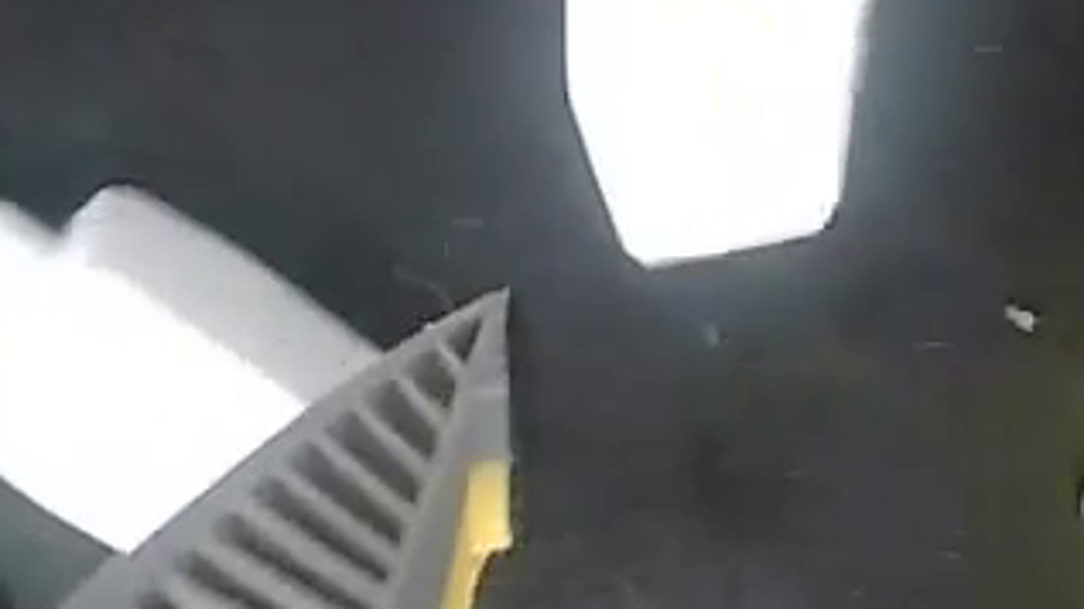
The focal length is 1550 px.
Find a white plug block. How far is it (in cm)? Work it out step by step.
Position in the image: (131, 354)
Edge pixels: (17, 489), (213, 234)
Size in pixels = sqrt((213 - 17)^2 + (489 - 234)^2) = 322 px
True size ≈ 3.3 cm
Depth = focal length * true size / size in pixels = 1550 * 3.3 / 322 = 15.9 cm
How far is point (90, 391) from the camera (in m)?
0.160
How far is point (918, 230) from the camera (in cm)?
18.1
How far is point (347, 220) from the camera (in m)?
0.172
